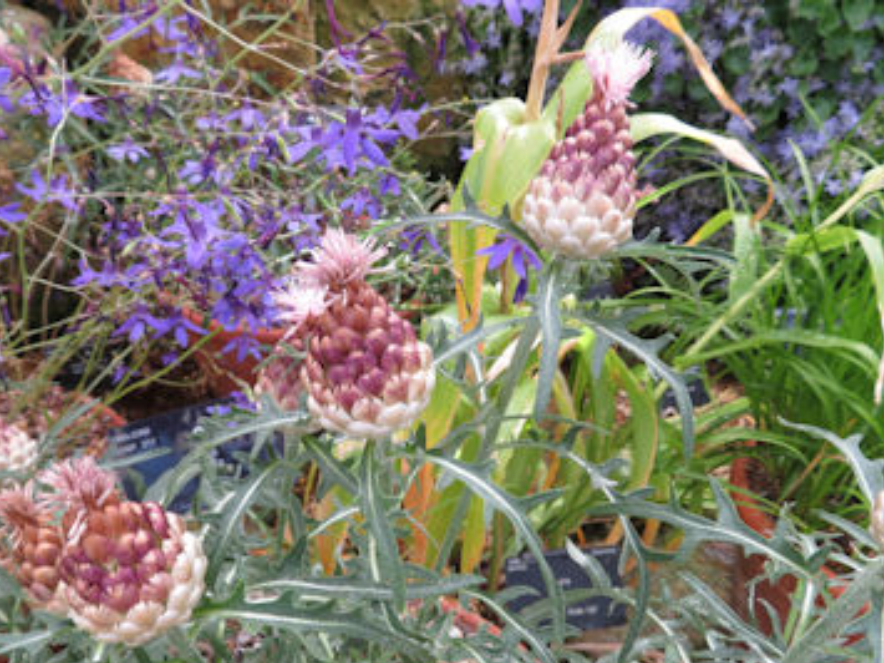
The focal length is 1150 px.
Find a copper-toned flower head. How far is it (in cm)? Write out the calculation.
Location: (591, 165)
Edges: (566, 255), (626, 43)
Span in the image = √((626 - 566)² + (255 - 43)²) = 220 px
Actual span ≈ 7.2 cm
Depth = focal length × actual span / span in the image = 1150 × 7.2 / 220 = 37.6 cm
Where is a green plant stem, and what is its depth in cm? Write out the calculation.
Location: (494, 427)
Edges: (439, 569), (554, 262)
Span in the image = √((554 - 439)² + (569 - 262)²) = 328 px
Actual span ≈ 11.7 cm
Depth = focal length × actual span / span in the image = 1150 × 11.7 / 328 = 41.0 cm
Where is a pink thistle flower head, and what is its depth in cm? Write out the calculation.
Location: (339, 260)
Edges: (297, 277), (377, 245)
Span in the image = √((377 - 297)² + (277 - 245)²) = 86 px
Actual span ≈ 2.7 cm
Depth = focal length × actual span / span in the image = 1150 × 2.7 / 86 = 36.1 cm
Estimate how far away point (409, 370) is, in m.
0.36
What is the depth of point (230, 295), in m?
0.56
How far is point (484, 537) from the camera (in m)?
0.61
